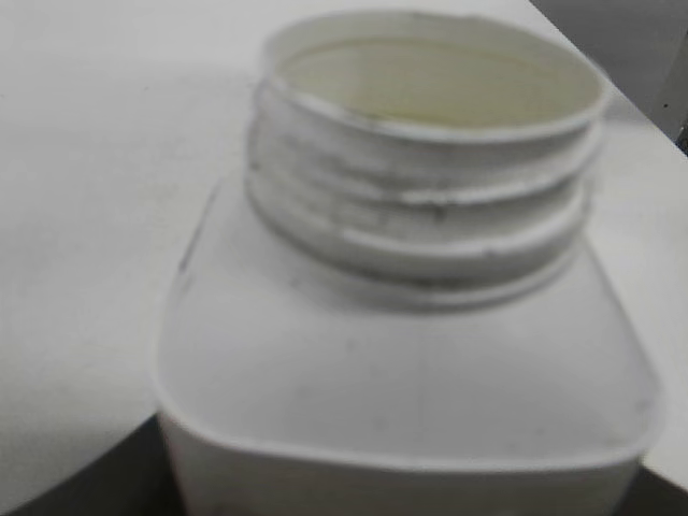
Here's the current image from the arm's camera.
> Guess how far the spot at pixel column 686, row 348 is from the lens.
19.0 cm
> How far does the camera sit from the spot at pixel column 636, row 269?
22.4 cm
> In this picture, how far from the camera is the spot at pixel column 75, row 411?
15.5 cm
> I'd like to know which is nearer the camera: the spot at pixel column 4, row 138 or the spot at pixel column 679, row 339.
the spot at pixel column 679, row 339
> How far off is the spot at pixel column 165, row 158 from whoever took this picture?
26.6 cm
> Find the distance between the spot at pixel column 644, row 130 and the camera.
33.1 cm
